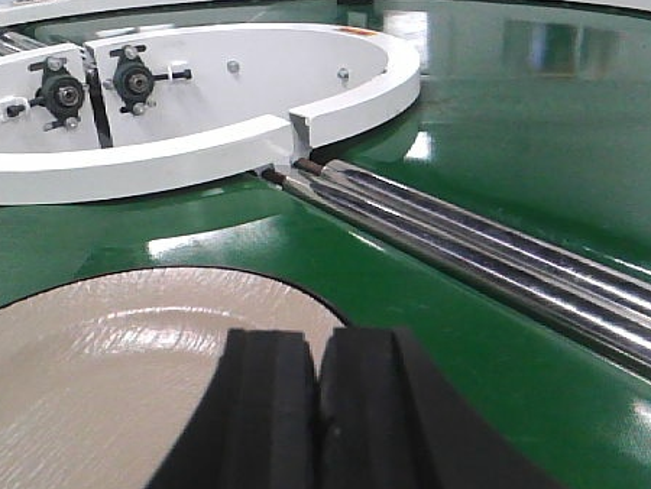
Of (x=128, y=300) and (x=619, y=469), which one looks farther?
(x=128, y=300)

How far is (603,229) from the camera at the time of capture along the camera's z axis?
0.510m

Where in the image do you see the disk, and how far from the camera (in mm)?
(39, 402), 334 mm

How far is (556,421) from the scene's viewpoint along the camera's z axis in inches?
13.48

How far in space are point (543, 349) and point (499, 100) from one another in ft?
1.509

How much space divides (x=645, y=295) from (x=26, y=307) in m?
0.351

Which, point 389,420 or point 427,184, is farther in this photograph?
point 427,184

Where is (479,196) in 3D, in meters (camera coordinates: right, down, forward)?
(0.124, -0.039, 0.576)

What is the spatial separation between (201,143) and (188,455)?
543 mm

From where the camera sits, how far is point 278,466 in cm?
8.4

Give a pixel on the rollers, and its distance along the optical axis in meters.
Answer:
(547, 274), 0.462 meters

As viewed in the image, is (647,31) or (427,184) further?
(647,31)

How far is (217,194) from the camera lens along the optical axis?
60.1 cm

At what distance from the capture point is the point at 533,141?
0.671 metres

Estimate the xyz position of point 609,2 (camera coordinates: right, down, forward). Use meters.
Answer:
(0.487, -0.416, 1.207)

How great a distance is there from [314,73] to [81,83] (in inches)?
13.41

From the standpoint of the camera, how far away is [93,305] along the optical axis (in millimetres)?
377

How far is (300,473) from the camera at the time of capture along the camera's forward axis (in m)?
0.083

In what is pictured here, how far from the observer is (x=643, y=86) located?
2.630 feet
